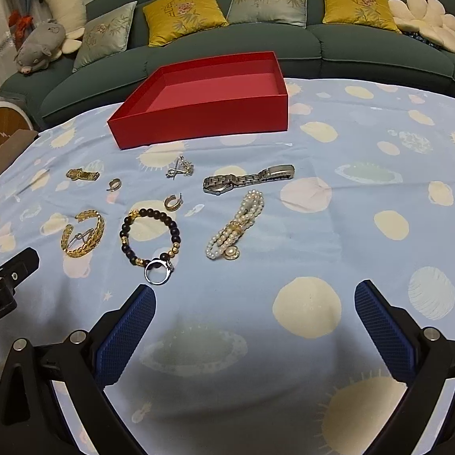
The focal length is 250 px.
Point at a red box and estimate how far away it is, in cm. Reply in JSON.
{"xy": [205, 121], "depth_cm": 27.8}
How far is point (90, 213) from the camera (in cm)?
23.0
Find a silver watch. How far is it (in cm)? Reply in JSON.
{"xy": [247, 180], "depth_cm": 23.6}
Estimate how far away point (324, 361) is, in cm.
12.8
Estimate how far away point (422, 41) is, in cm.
78.8
